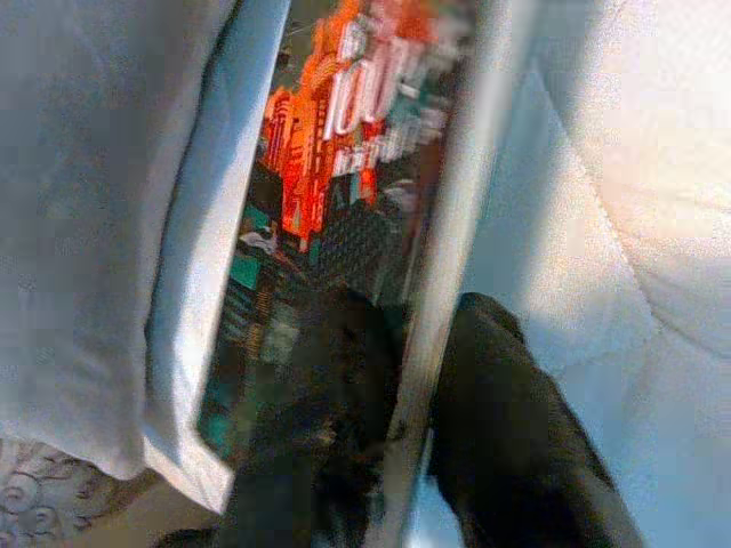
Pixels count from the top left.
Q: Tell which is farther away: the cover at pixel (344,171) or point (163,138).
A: point (163,138)
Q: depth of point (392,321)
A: around 8.3 cm
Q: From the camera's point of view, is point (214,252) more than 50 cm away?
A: no
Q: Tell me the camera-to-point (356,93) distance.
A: around 12.1 cm
